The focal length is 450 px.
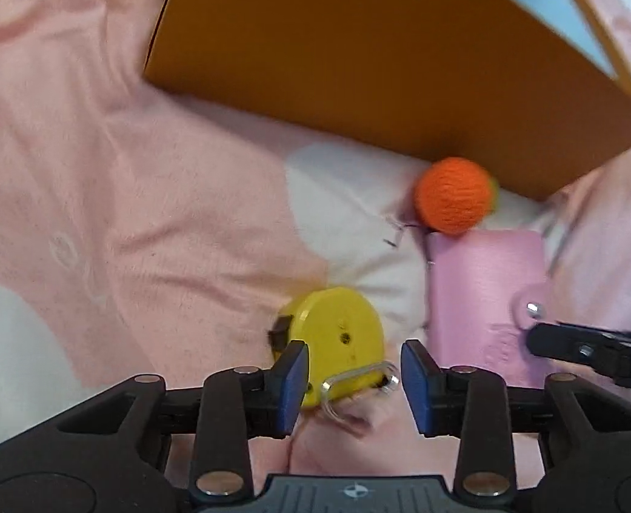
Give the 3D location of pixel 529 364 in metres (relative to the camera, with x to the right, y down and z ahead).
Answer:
(0.117, 0.061, 0.226)

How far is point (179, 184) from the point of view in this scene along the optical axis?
0.619ft

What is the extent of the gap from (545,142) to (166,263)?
0.223 m

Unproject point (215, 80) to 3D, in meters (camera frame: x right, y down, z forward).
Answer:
(-0.047, -0.080, 0.193)

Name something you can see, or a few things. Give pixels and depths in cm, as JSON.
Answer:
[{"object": "blanket", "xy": [19, 154], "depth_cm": 14.0}, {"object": "yellow tape", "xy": [331, 342], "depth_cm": 20.0}]

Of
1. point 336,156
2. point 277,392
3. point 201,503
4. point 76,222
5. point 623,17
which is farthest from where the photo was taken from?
point 623,17

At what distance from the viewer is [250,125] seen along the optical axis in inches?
8.43

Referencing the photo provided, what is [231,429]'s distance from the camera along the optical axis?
0.079m

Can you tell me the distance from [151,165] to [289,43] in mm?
79

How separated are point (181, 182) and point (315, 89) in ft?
0.248

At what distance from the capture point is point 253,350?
191 mm

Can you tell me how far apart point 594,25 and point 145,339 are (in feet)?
1.238

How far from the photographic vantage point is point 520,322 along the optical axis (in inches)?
9.10

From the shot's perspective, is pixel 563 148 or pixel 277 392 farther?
pixel 563 148

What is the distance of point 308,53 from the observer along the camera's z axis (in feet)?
0.593

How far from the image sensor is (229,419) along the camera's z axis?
0.082 meters

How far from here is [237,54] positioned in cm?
17.9

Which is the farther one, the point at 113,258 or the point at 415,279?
the point at 415,279
